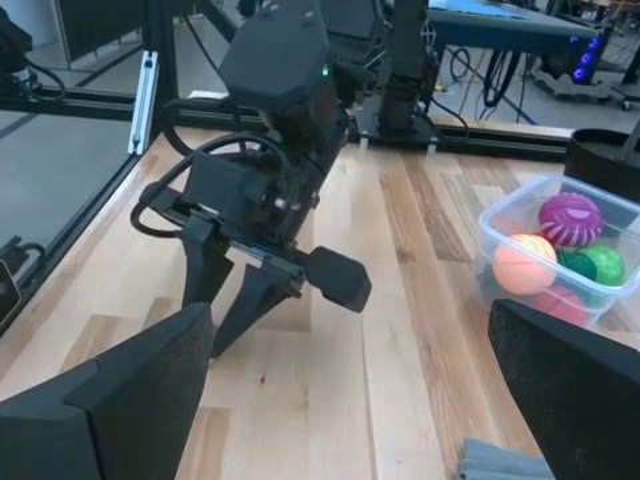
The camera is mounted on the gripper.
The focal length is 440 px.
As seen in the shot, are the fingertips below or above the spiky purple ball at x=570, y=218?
Below
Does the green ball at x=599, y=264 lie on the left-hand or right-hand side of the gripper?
right
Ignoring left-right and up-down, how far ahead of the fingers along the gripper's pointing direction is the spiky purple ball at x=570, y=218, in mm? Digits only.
296
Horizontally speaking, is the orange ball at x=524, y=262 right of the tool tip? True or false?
True
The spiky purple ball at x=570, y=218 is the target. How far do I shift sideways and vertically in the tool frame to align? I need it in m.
0.234 right, 0.067 down
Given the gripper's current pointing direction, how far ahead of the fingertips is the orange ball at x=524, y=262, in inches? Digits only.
8.3
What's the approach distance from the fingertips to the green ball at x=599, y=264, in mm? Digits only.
266
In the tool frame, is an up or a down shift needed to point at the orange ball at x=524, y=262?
down
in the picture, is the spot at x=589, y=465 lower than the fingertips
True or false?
True
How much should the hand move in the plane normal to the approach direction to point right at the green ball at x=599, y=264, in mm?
252 right, 102 down
